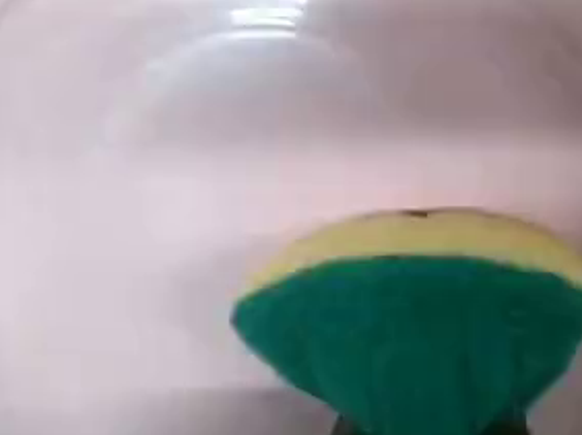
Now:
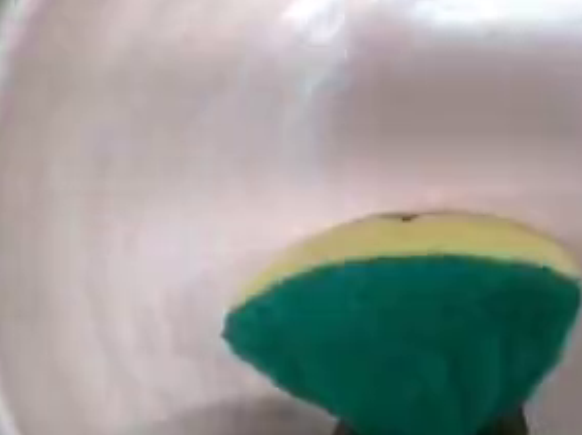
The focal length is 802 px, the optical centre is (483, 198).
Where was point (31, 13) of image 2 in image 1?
out of view
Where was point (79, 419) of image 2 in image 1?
out of view
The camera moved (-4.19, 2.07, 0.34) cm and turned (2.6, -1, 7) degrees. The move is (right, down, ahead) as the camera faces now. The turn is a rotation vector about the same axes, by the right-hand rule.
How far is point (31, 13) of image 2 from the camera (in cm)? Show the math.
In image 1: out of view, so can't triangulate
Depth by eye ≈ 13.2 cm
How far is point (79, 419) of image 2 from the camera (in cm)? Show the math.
In image 1: out of view, so can't triangulate
Depth by eye ≈ 15.8 cm
